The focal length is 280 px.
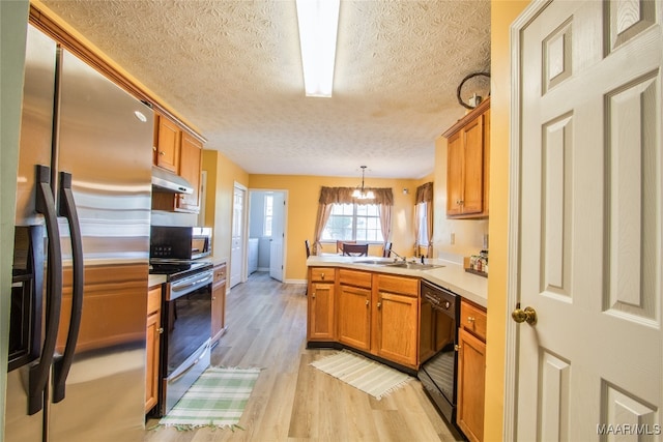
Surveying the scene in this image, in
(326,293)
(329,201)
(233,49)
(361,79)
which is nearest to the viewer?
(233,49)

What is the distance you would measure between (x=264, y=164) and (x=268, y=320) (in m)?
2.96

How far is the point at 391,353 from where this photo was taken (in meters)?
2.43

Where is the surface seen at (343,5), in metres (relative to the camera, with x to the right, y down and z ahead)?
(0.06, -1.17, 1.51)

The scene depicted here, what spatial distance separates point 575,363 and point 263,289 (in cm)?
523

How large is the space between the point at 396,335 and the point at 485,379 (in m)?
1.06

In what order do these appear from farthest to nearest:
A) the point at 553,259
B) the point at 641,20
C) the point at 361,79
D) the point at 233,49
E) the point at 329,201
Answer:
the point at 329,201, the point at 361,79, the point at 233,49, the point at 553,259, the point at 641,20

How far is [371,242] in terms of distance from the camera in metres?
6.52

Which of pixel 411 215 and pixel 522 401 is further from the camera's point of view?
pixel 411 215

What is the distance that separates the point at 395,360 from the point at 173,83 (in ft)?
10.1

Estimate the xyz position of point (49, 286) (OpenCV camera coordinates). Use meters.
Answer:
(-0.74, 0.17, 0.73)

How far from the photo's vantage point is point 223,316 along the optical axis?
2.97m

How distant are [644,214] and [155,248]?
2.95m

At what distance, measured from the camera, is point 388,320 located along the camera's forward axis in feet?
7.98

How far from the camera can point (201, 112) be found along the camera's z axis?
2.97 metres

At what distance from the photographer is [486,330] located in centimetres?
138

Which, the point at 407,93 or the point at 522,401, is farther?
the point at 407,93

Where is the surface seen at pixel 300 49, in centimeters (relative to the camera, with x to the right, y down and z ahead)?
(-21, -118, 190)

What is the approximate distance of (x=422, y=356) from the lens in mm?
2232

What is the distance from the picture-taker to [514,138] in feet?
3.68

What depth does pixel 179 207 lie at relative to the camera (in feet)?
8.87

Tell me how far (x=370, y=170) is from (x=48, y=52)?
524 cm

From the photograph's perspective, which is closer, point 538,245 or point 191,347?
point 538,245
